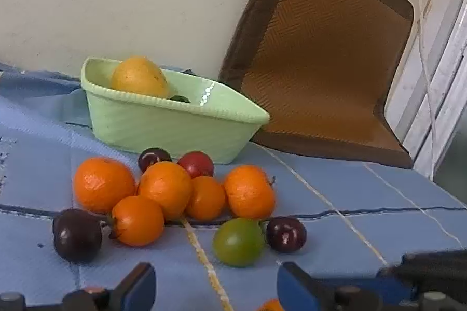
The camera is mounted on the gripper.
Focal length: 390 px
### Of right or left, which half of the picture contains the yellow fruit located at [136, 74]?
left

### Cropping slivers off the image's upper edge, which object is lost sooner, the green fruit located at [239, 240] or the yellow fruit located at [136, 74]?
the yellow fruit

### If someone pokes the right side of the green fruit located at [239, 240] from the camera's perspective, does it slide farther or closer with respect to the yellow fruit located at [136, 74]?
closer

